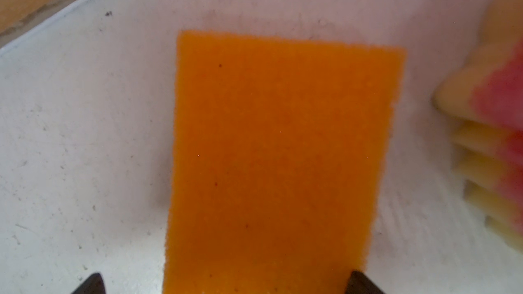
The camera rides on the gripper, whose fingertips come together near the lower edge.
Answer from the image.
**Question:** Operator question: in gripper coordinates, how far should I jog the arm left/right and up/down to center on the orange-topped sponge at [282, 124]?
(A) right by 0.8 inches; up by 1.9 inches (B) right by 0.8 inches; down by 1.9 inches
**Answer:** A

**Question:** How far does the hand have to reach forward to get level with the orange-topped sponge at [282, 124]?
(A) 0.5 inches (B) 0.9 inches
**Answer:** B

